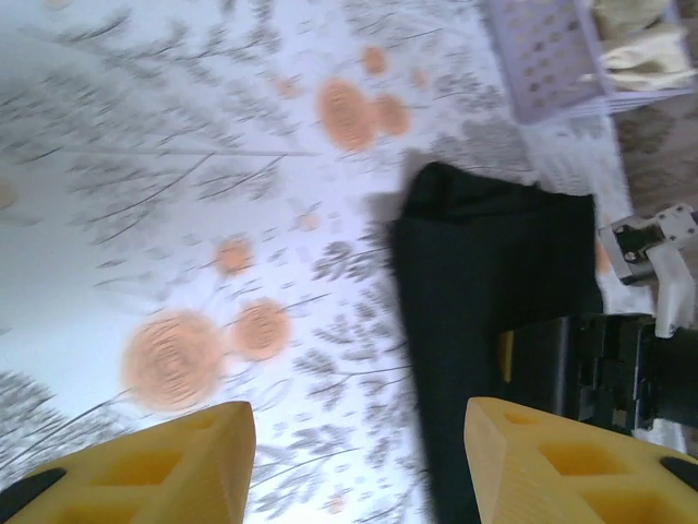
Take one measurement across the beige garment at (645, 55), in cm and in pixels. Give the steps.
Real span ~ 5.2 cm
Endpoints: (640, 32), (653, 90)
Apparent span = sqrt((653 - 640)**2 + (90 - 32)**2) = 59 px
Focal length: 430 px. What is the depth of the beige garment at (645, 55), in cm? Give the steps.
Distance = focal length * real span / apparent span = 430 * 5.2 / 59 = 37.9 cm
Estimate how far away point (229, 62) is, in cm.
21.8
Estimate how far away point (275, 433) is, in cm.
20.2
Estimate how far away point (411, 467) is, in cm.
25.1
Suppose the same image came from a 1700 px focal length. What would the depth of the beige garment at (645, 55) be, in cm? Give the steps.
Distance = focal length * real span / apparent span = 1700 * 5.2 / 59 = 149.8 cm
